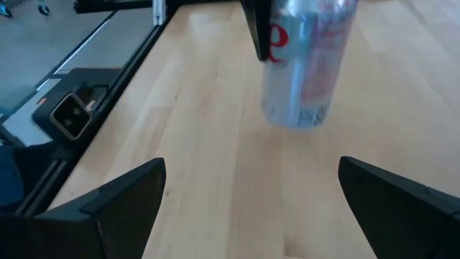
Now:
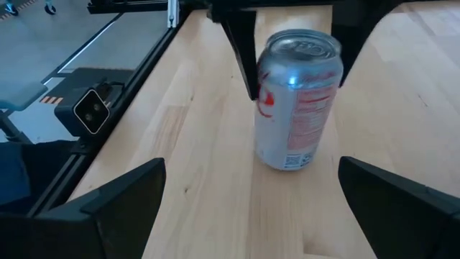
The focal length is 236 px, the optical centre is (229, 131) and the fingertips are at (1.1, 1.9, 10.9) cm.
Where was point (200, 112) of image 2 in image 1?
[185, 112]
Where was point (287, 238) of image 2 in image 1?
[268, 240]
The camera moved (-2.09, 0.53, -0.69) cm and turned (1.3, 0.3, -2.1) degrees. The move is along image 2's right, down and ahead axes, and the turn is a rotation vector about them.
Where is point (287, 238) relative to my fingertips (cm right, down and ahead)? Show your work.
Match in image 1: (268, 240)
Lens distortion: small
Without the rotation = (268, 240) rotated by (-1.3, -0.3, 2.1) degrees = (263, 248)
Parallax in x = 263 - 287 = -24 px
Pixels from centre = 263 - 229 = 34 px
Depth = (focal length * move right - pixels from centre * move ahead) / parallax = (236 * (-2.09) - 34 * (-0.69)) / (-24) = (-493.24 - (-23.46)) / (-24) = -469.78 / (-24) = 19.6 cm
Right of the camera = (x - centre x) * depth / focal length = (287 - 229) * 19.6 / 236 = 4.8 cm
Down from the camera = (y - centre y) * depth / focal length = (238 - 131) * 19.6 / 236 = 8.9 cm
Offset = (right, down, depth) - fingertips = (4.8, 8.9, 19.6) - (1.1, 1.9, 10.9) = (3.7, 7.0, 8.7) cm
Between the fingers? no
